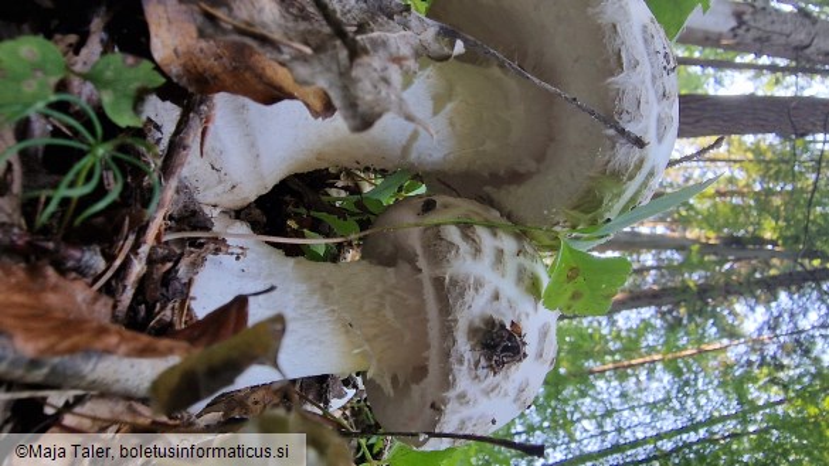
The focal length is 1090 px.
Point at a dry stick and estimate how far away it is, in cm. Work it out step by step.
Position in the image: (169, 193)
Edge pixels: (118, 320), (203, 97)
Size in the image = sqrt((203 - 118)^2 + (320 - 97)^2) = 239 px
Real size ≈ 7.1 cm
Depth = focal length * real size / size in the image = 1090 * 7.1 / 239 = 32.4 cm
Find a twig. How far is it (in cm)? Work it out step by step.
Position in the image: (357, 235)
Edge pixels: (165, 238), (553, 230)
Size in the image = sqrt((553 - 165)^2 + (238 - 230)^2) = 388 px
Real size ≈ 13.0 cm
Depth = focal length * real size / size in the image = 1090 * 13.0 / 388 = 36.5 cm
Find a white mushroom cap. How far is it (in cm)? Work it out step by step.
Position in the image: (462, 320)
Edge pixels: (457, 199), (465, 431)
Size in the image = sqrt((465 - 457)^2 + (431 - 199)^2) = 232 px
Real size ≈ 8.4 cm
Depth = focal length * real size / size in the image = 1090 * 8.4 / 232 = 39.5 cm
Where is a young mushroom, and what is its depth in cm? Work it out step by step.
Position in the image: (408, 317)
Edge pixels: (196, 278), (556, 346)
Size in the image = sqrt((556 - 196)^2 + (346 - 278)^2) = 366 px
Real size ≈ 13.3 cm
Depth = focal length * real size / size in the image = 1090 * 13.3 / 366 = 39.6 cm
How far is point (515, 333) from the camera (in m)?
0.388
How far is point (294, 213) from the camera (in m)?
0.442
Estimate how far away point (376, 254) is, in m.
0.413
